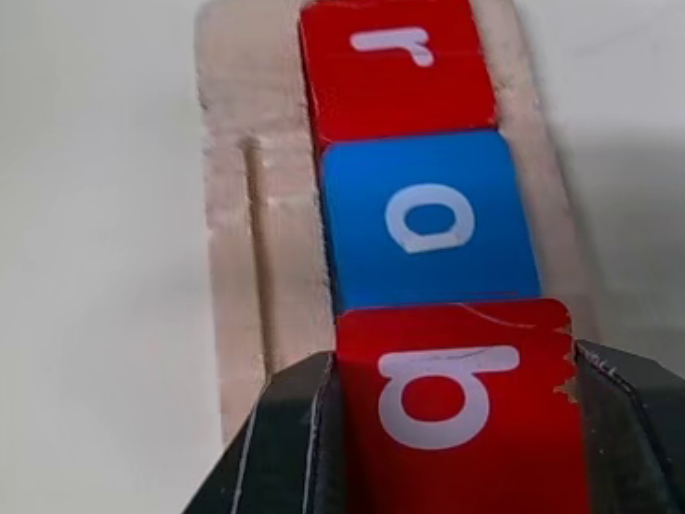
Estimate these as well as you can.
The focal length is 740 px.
Input: Which is at a greater distance from the camera, the surface at 659,77 or the surface at 444,446? Return JSON.
Output: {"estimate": "surface at 659,77"}
Input: When you look at this picture and think about how far things are from the camera, which would you say is nearer, the surface at 177,158 or the surface at 476,507? Return JSON.
Output: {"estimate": "surface at 476,507"}
Input: I'd like the distance from the camera to the surface at 461,186. (in inches) Return JSON.
Output: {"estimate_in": 4.8}
Input: How much distance lies between the surface at 659,77 and the surface at 476,507, point to point? (in inches) Return JSON.
Output: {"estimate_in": 3.9}
